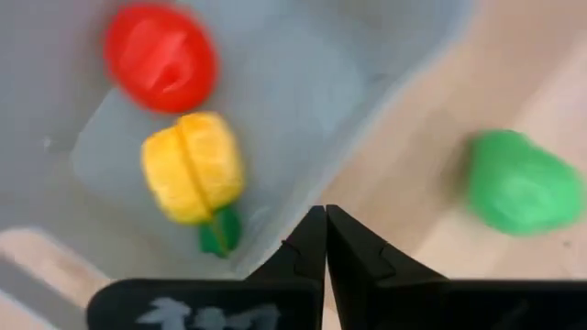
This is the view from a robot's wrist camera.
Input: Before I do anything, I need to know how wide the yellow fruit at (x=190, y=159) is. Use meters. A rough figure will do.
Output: I'd say 0.05 meters.
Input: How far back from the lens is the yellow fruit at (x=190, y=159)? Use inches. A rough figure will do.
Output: It's 6 inches away.
